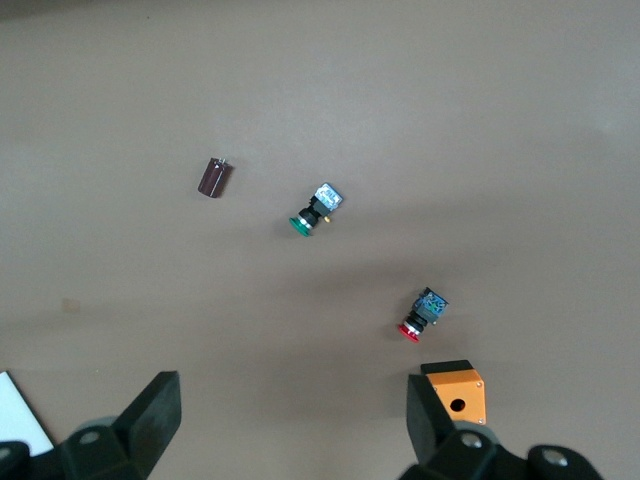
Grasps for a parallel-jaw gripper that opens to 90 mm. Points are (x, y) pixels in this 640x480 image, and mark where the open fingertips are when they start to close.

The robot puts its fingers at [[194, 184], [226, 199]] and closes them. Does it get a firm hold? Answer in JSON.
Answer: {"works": true}

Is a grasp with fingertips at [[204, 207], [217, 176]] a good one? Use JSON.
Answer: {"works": false, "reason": "finger_hits_object"}

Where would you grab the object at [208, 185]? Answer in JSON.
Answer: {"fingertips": [[201, 170], [232, 185]]}

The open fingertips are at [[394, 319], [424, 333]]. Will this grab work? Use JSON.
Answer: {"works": true}

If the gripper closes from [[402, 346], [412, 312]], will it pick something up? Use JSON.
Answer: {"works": false, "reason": "finger_hits_object"}

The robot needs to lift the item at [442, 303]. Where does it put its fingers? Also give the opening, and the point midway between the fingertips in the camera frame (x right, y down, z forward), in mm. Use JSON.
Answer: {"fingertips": [[401, 299], [443, 323]], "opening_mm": 75, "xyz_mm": [150, 105, 581]}

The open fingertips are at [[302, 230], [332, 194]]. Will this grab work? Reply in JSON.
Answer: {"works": false, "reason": "finger_hits_object"}

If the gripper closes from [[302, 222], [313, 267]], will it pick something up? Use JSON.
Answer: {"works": false, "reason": "finger_hits_object"}

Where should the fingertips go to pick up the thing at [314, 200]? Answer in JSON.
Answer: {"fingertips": [[302, 196], [334, 224]]}

